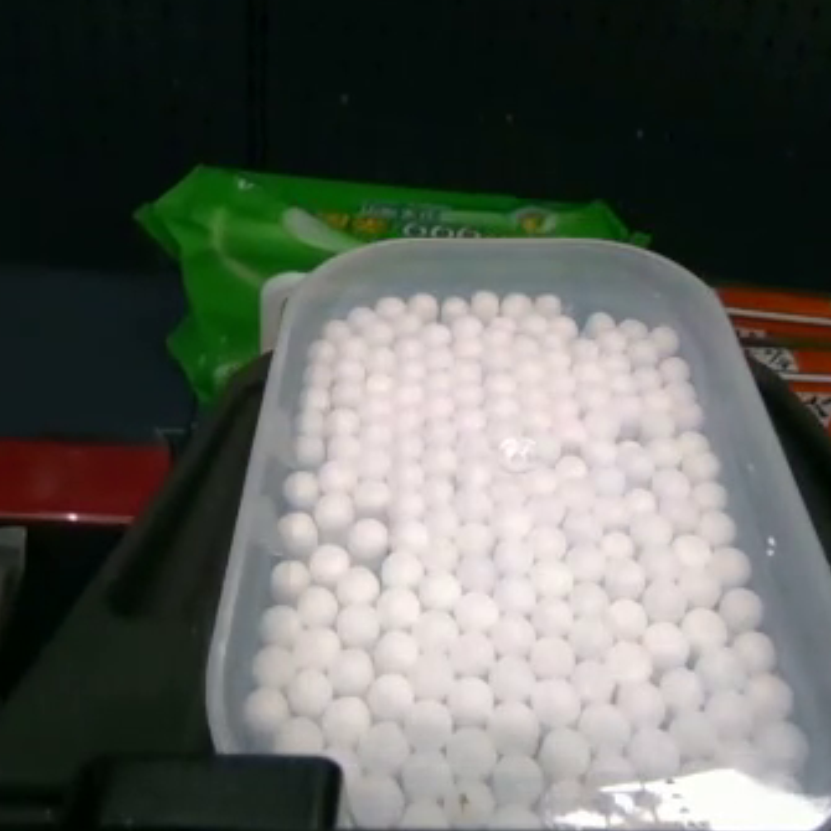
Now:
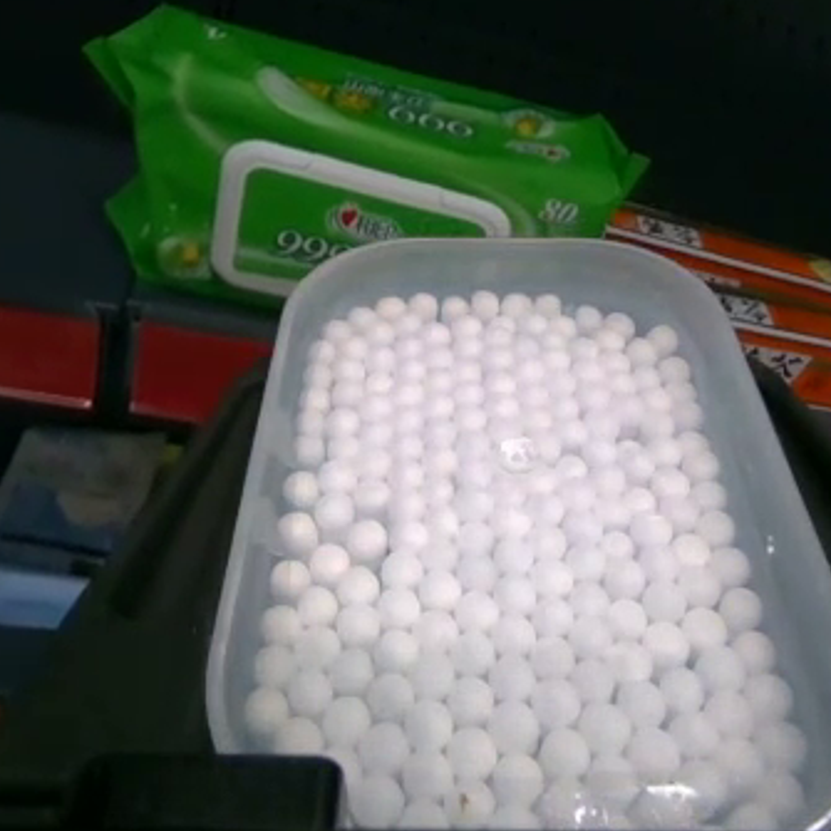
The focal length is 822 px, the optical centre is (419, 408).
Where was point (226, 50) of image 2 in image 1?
[255, 198]
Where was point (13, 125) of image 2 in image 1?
[83, 279]
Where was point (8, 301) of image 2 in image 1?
[89, 438]
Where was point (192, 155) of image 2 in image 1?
[234, 292]
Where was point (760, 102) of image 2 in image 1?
[771, 151]
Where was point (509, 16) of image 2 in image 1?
[517, 110]
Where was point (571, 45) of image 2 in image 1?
[579, 127]
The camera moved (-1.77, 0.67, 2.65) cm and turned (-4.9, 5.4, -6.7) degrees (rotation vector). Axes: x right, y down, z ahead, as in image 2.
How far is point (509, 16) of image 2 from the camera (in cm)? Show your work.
Match in image 1: (517, 110)
Lens distortion: small
Corrected for the turn = (517, 110) rotated by (4.9, -5.4, 6.7) degrees = (480, 40)
Shift in x = 480 - 509 = -29 px
Pixels from centre = 480 - 419 = 61 px
Depth = (focal length * move right - pixels from centre * move ahead) / shift = (822 * (-1.77) - 61 * 2.65) / (-29) = (-1454.94 - 161.65) / (-29) = -1616.59 / (-29) = 55.7 cm
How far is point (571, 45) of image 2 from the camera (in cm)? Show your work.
Match in image 1: (579, 127)
Lens distortion: small
Corrected for the turn = (579, 127) rotated by (4.9, -5.4, 6.7) degrees = (540, 68)
Shift in x = 540 - 571 = -31 px
Pixels from centre = 540 - 419 = 121 px
Depth = (focal length * move right - pixels from centre * move ahead) / shift = (822 * (-1.77) - 121 * 2.65) / (-31) = (-1454.94 - 320.65) / (-31) = -1775.59 / (-31) = 57.3 cm
